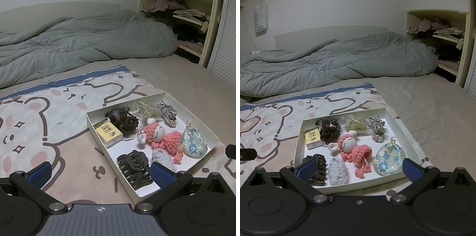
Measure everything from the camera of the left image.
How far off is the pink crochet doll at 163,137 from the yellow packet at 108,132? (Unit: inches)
~5.8 in

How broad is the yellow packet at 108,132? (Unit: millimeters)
~54 mm

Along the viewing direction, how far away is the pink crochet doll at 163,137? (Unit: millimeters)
~371 mm

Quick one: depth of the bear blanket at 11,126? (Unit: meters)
~0.423 m

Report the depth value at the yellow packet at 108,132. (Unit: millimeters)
~393 mm

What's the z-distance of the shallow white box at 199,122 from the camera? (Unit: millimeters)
~403 mm

